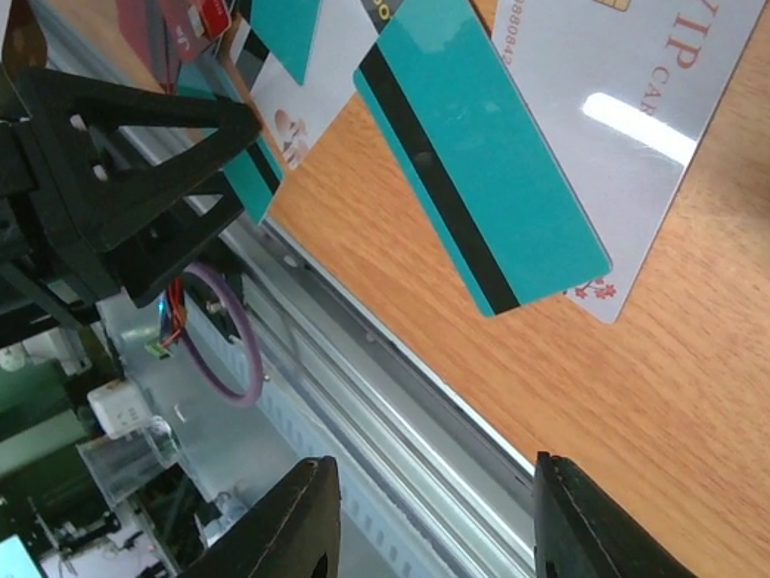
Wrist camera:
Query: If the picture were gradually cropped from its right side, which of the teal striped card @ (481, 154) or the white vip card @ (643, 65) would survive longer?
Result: the teal striped card
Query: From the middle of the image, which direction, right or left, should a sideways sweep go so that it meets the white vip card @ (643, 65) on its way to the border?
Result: right
